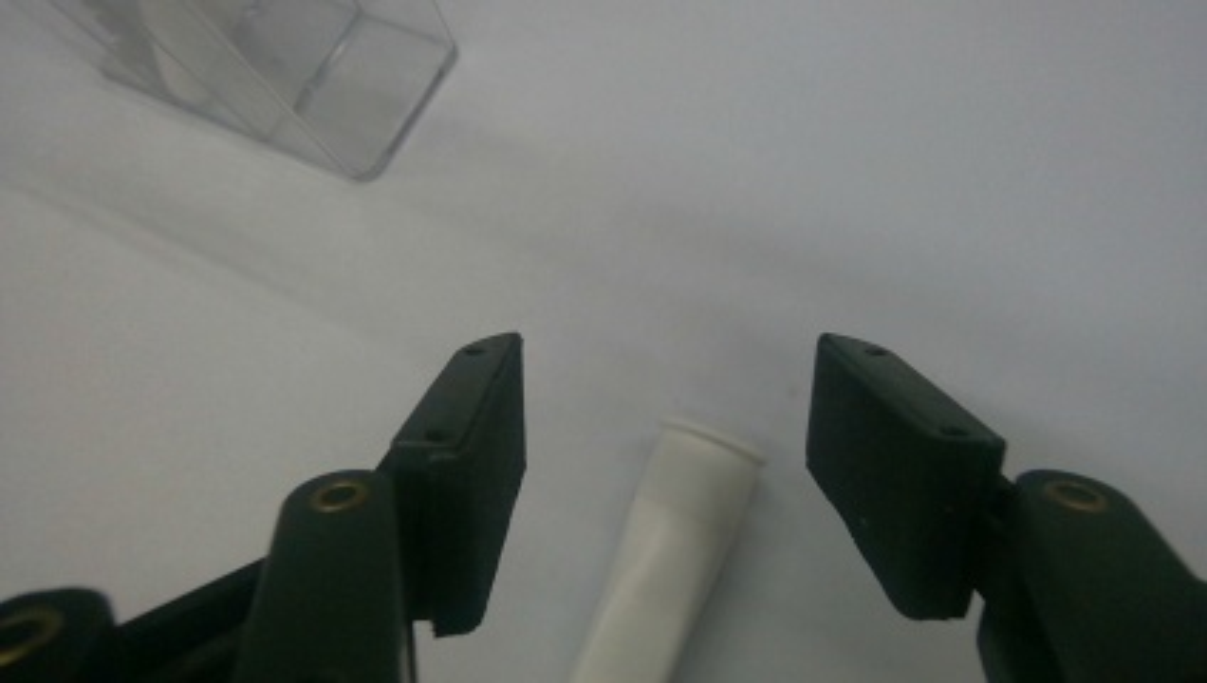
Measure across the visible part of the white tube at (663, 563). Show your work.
Real span ≈ 2.3 cm
Edges: (618, 546), (714, 583)
Span in the image = √((714 − 618)² + (583 − 546)²) = 103 px
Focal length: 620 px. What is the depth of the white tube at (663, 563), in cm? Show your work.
Distance = focal length × real span / span in the image = 620 × 2.3 / 103 = 13.8 cm
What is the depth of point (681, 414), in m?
0.161
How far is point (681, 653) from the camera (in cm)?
13.9
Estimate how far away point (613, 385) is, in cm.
16.6
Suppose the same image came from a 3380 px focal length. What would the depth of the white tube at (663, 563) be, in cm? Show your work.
Distance = focal length × real span / span in the image = 3380 × 2.3 / 103 = 75.5 cm
